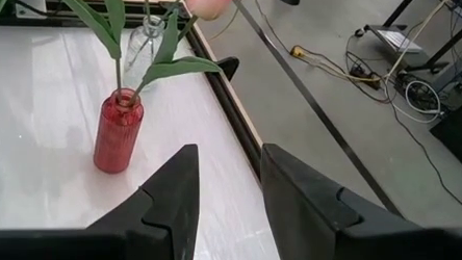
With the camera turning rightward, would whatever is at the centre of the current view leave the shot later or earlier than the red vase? later
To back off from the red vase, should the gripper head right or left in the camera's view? right
